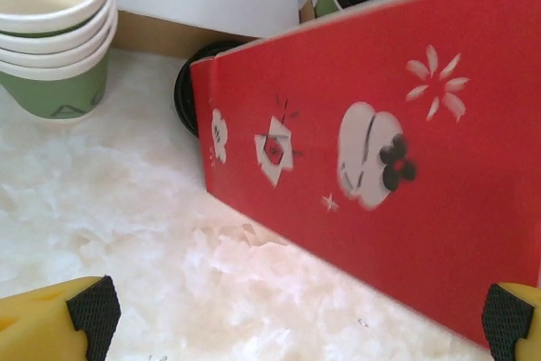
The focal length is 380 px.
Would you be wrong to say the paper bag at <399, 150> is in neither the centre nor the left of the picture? no
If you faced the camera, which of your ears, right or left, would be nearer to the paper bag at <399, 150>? left
